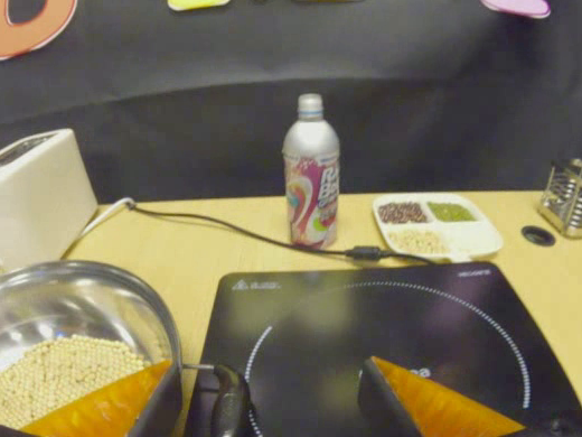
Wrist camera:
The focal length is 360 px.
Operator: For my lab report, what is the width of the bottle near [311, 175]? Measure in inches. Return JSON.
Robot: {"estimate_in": 2.5}
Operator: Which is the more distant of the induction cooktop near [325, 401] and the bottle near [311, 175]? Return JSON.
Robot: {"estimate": "bottle"}
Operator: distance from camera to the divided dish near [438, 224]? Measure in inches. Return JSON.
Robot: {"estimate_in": 17.7}
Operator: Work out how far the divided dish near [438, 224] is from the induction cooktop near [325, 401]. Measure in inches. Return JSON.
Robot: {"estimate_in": 13.4}
